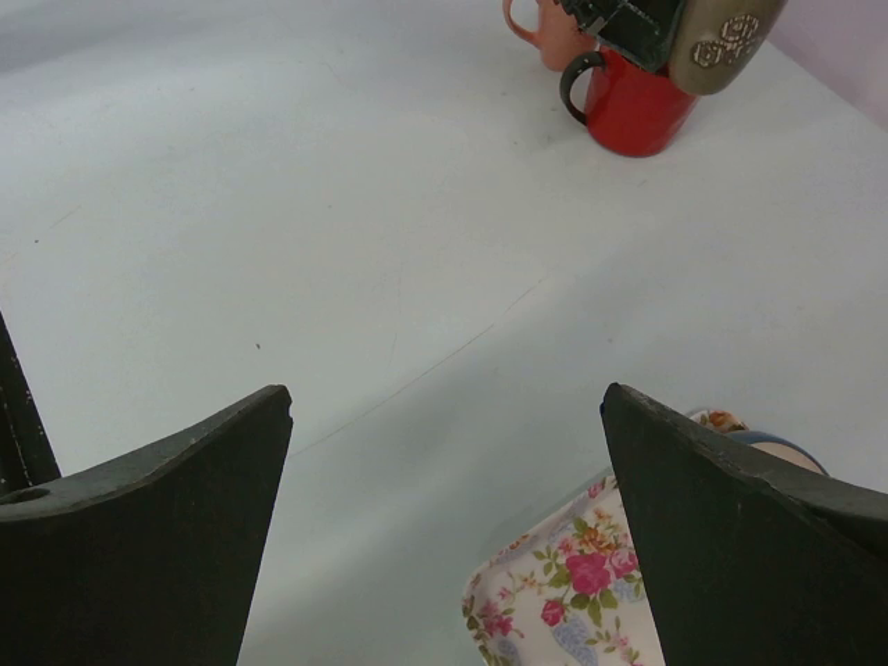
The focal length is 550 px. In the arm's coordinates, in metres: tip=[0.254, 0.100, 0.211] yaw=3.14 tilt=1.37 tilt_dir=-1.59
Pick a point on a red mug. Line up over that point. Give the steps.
Red mug: at (636, 111)
Where the gripper would land: (425, 517)
Gap right in the image ≈ 0.153 m
Gap up in the image ≈ 0.286 m
Image right, in the arm's axes = (cos(yaw), sin(yaw)) = (cos(3.14), sin(3.14)) = (-1.000, 0.002)
Image up, in the arm's axes = (-sin(yaw), cos(yaw)) = (-0.002, -1.000)
Move = gap right * image right + gap up * image up = 0.153 * (-1.000, 0.002) + 0.286 * (-0.002, -1.000) = (-0.154, -0.286) m
Goal = tip + move = (0.254, 0.100) + (-0.154, -0.286) = (0.100, -0.186) m
Distance to move = sqrt((-0.154)^2 + (-0.286)^2) = 0.325 m
Lined up before the move (within 0.02 m)? 0.325 >= 0.02, so no
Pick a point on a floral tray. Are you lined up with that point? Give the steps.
Floral tray: at (559, 600)
Where the gripper would land: (425, 517)
Gap right in the image ≈ 0.077 m
Gap up in the image ≈ -0.045 m
Image right, in the arm's axes = (cos(yaw), sin(yaw)) = (cos(3.14), sin(3.14)) = (-1.000, 0.002)
Image up, in the arm's axes = (-sin(yaw), cos(yaw)) = (-0.002, -1.000)
Move = gap right * image right + gap up * image up = 0.077 * (-1.000, 0.002) + (-0.045) * (-0.002, -1.000) = (-0.077, 0.045) m
Goal = tip + move = (0.254, 0.100) + (-0.077, 0.045) = (0.177, 0.145) m
Distance to move = sqrt((-0.077)^2 + 0.045^2) = 0.089 m
Lined up (within 0.02 m)? 0.089 >= 0.02, so no
